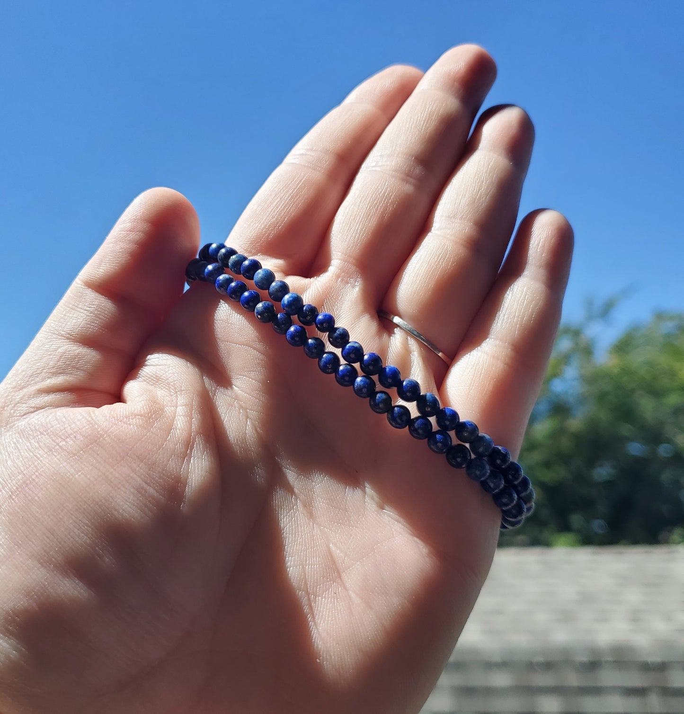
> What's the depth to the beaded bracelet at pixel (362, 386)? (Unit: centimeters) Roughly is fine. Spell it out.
eighteen centimetres
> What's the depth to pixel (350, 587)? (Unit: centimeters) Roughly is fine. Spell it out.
seventeen centimetres
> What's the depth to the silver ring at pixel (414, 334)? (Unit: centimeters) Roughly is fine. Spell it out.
twenty centimetres
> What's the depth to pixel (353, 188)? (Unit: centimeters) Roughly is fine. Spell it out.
twenty-one centimetres
